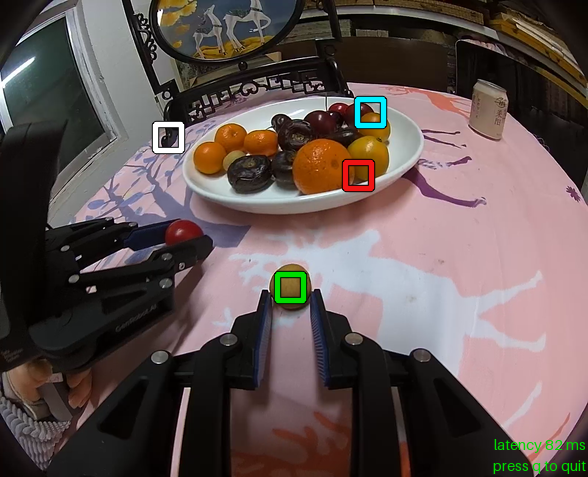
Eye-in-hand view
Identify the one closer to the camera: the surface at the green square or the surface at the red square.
Looks like the surface at the green square.
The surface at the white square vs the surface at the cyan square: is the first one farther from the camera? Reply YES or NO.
YES.
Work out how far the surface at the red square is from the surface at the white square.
Estimated: 0.415 meters.
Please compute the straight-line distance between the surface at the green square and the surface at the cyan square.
It comes to 0.222 meters.
